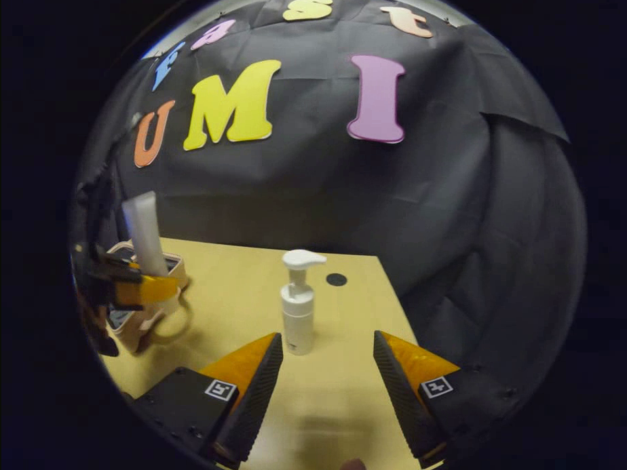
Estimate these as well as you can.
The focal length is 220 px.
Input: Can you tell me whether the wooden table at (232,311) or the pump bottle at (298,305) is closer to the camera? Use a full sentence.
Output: Between the wooden table at (232,311) and the pump bottle at (298,305), the one closer to the camera is the pump bottle.
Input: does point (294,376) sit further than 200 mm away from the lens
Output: yes
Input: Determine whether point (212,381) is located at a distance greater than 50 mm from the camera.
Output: yes
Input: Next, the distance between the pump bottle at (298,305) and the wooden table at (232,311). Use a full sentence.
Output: The 3D distance between the pump bottle at (298,305) and the wooden table at (232,311) comes to 239 mm.
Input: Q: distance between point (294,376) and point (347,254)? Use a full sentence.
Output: Taking depth into account, point (294,376) and point (347,254) are 495 mm apart.
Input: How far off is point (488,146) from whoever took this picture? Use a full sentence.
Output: From the viewpoint of this photo, point (488,146) is 588 mm away.
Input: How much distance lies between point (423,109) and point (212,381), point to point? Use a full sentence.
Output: From point (423,109) to point (212,381) it is 836 mm.
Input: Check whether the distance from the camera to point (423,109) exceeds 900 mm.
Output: no
